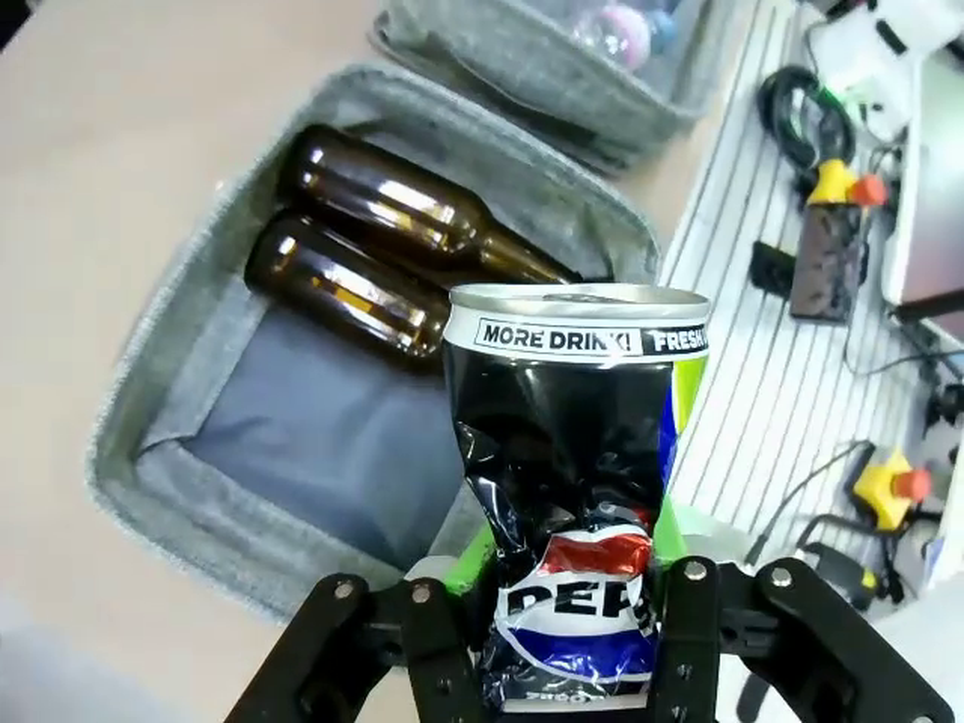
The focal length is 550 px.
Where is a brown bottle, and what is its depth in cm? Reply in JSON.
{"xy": [443, 226], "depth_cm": 29.2}
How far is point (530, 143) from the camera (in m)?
0.288
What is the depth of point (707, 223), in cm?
55.0
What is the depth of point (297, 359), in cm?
31.9
